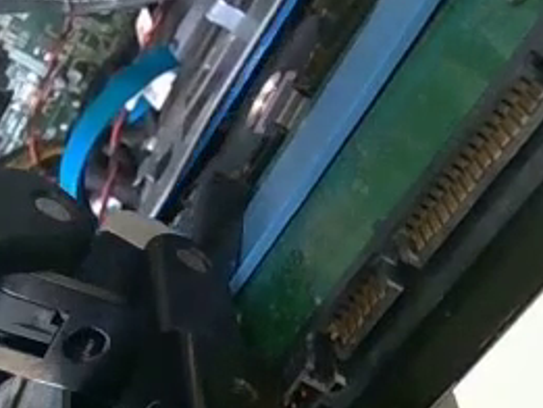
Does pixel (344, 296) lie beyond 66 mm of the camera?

yep

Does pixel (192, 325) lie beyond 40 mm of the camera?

yep

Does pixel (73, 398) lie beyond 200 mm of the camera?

nope

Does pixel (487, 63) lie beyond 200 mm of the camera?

nope

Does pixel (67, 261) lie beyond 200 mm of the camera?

nope

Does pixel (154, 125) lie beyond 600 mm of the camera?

nope

